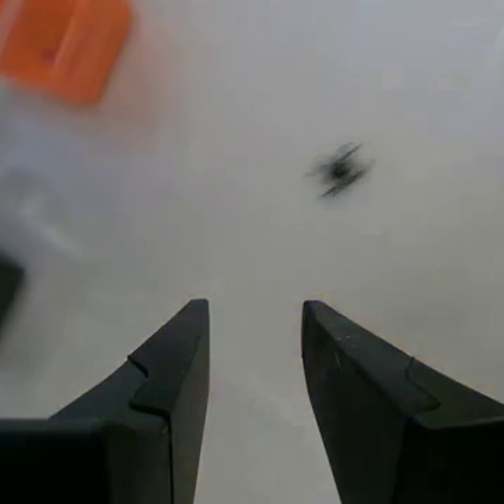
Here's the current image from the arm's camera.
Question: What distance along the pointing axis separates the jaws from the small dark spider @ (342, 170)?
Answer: 7 inches

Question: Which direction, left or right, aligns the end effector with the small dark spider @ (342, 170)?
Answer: right

